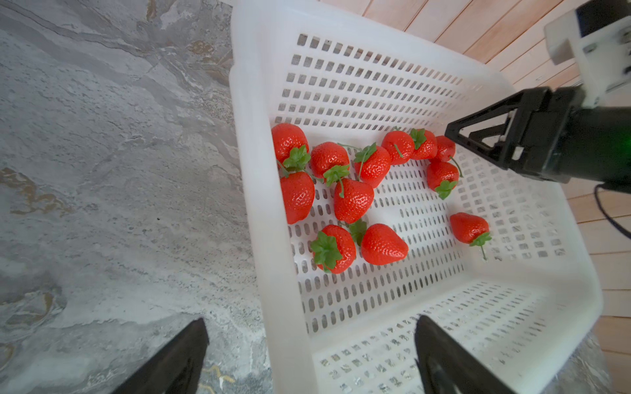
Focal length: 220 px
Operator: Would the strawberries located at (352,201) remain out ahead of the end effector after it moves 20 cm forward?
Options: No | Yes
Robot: No
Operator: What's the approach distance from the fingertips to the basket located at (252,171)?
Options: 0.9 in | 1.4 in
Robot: 1.4 in
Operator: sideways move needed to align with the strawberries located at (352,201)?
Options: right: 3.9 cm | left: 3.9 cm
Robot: right: 3.9 cm
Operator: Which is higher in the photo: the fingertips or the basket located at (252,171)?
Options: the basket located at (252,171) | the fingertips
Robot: the basket located at (252,171)
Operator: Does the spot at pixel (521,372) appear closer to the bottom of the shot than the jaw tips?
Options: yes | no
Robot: yes
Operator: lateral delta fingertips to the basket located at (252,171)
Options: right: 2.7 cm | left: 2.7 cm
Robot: left: 2.7 cm
